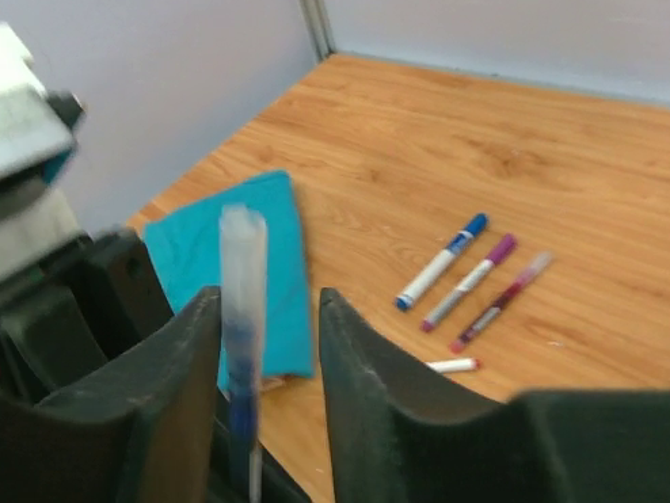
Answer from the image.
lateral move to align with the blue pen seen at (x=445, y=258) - 7 inches right
